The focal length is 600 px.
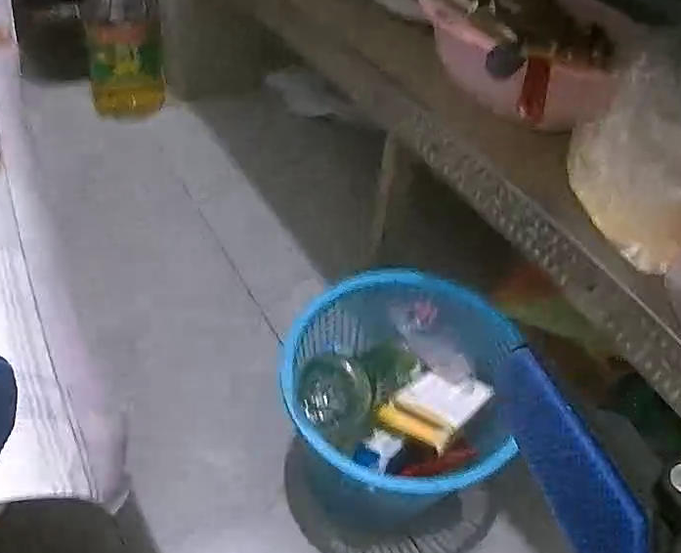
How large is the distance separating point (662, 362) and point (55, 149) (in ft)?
3.640

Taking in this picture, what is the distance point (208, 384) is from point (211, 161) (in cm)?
48.7

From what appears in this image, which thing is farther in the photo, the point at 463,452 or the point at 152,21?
the point at 152,21

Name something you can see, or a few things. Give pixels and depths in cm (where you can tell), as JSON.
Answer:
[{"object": "white-and-yellow box", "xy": [443, 404], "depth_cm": 57.4}, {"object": "pink pot", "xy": [476, 73]}, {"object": "green glass bottle", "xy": [340, 385]}, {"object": "yellow oil bottle", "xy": [120, 53], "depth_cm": 107.4}]

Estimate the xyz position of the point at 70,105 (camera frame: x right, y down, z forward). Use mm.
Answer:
(-598, -374, 1203)

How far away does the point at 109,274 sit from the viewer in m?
0.896

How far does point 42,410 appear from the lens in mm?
232

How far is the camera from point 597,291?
1.594 ft

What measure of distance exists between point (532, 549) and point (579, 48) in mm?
572

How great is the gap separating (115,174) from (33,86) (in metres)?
0.444

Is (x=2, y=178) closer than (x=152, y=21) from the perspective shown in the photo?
Yes

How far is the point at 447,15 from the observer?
1.831 ft

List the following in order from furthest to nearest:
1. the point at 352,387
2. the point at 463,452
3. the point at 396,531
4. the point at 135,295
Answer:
the point at 135,295, the point at 396,531, the point at 463,452, the point at 352,387

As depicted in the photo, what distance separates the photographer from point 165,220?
3.234 ft

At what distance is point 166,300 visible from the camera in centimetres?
87.2

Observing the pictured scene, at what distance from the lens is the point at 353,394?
19.76 inches

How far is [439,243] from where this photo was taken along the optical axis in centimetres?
99.9

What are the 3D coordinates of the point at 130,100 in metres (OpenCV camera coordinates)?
(-0.434, -0.363, 1.156)
